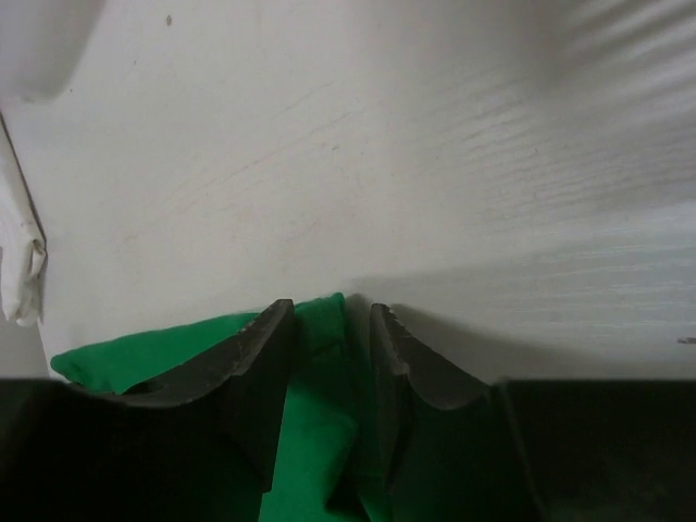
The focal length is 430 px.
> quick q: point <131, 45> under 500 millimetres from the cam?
yes
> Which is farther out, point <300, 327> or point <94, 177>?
The more distant is point <94, 177>.
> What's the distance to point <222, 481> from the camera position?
It's 74 millimetres away.
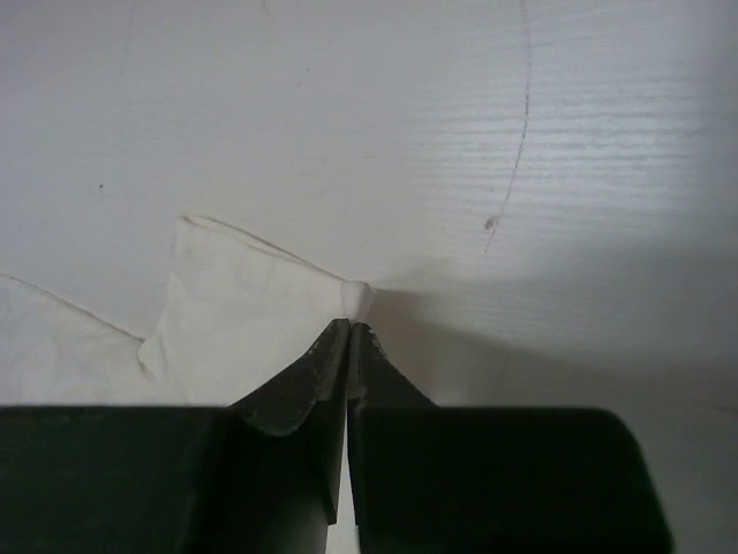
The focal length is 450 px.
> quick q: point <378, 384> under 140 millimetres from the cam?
yes
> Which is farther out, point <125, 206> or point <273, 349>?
The more distant is point <125, 206>.
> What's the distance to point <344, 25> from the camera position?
It's 195 millimetres away.
